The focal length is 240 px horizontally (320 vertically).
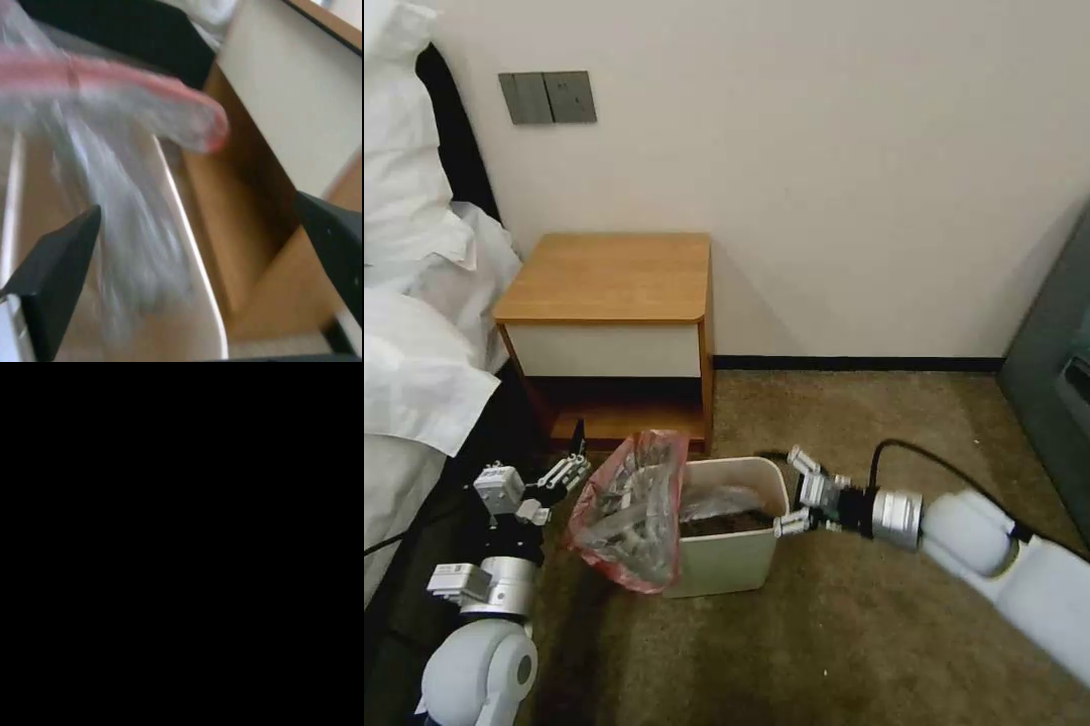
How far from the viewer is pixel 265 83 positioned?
45.2 centimetres

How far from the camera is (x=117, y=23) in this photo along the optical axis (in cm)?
56.9

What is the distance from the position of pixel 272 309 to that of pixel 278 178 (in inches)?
14.70

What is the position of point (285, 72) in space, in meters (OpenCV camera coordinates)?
(0.174, -0.136, 0.409)

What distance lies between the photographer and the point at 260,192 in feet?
2.46

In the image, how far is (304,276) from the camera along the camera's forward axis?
1.481 feet

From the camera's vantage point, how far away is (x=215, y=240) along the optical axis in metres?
0.56

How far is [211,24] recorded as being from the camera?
61.4cm

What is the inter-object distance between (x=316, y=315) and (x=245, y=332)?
0.648 ft

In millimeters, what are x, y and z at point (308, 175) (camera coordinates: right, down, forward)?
(187, -6, 359)

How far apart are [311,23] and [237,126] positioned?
0.36 metres

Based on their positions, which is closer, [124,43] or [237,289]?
[237,289]

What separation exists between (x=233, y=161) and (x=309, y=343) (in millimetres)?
425

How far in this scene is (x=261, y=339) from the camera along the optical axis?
0.57 metres

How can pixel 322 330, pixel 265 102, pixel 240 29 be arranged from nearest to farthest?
1. pixel 265 102
2. pixel 240 29
3. pixel 322 330

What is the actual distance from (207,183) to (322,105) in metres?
0.36

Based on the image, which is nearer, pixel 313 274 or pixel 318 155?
pixel 318 155

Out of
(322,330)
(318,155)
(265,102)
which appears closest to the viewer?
(318,155)

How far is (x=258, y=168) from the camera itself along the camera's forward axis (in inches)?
32.88

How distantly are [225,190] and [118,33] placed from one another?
410mm

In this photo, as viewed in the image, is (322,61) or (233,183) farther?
(233,183)

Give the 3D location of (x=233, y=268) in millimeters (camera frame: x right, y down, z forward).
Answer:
(112, 142, 527)

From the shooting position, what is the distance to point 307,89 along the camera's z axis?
36.9 cm
